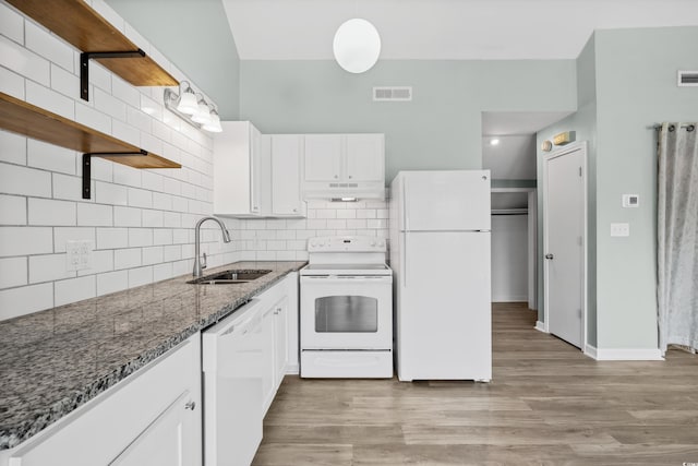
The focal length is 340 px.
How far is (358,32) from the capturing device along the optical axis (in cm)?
226

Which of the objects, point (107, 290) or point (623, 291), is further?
point (623, 291)

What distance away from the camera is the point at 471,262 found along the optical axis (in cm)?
273

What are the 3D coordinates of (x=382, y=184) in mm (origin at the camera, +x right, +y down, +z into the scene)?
(311, -449, 3188)

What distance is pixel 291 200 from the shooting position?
128 inches

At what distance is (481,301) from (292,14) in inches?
122

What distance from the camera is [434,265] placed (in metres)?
2.73

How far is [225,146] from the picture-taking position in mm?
2928

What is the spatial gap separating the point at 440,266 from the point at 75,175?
7.68ft

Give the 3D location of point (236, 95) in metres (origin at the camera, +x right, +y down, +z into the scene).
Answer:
(-1.15, -1.40, 3.47)

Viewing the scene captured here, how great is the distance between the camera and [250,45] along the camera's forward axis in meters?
3.44

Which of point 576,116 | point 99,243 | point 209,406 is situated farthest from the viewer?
point 576,116

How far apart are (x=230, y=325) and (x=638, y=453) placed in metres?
2.29

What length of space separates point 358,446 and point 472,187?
2000 mm

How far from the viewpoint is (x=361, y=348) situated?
280 centimetres

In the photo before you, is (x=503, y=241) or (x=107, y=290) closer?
(x=107, y=290)

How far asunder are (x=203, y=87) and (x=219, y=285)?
1.74 metres

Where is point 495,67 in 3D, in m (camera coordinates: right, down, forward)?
(1.52, -1.72, 3.54)

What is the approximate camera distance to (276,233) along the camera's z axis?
3.54 meters

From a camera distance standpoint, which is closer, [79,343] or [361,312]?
[79,343]

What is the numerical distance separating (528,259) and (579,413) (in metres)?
3.61

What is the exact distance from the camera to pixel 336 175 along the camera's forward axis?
3193 millimetres

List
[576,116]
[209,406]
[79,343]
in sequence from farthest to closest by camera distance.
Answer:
[576,116]
[209,406]
[79,343]
